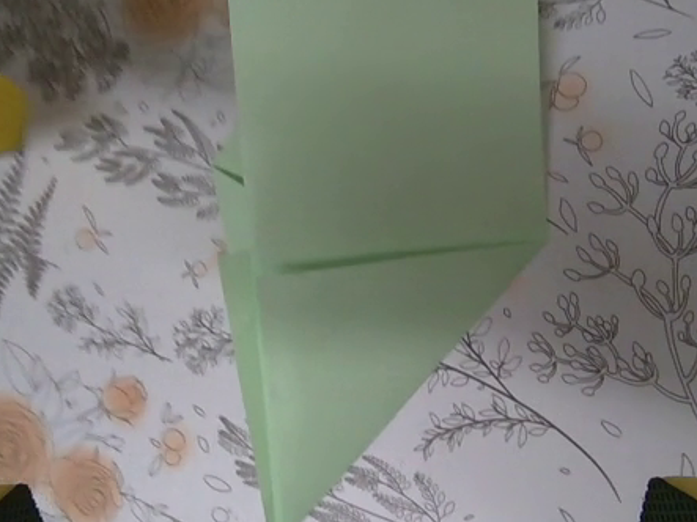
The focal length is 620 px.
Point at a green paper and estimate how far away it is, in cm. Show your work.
Pixel: (387, 57)
Edge pixels: (238, 99), (538, 85)
Size in pixels = √((538 - 238)² + (99 - 85)²) = 300 px
Physical size ≈ 9.9 cm
Distance = focal length · physical size / size in pixels = 620 · 9.9 / 300 = 20.5 cm
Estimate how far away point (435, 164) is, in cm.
19.9
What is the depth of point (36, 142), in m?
0.257
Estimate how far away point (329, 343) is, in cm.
20.0
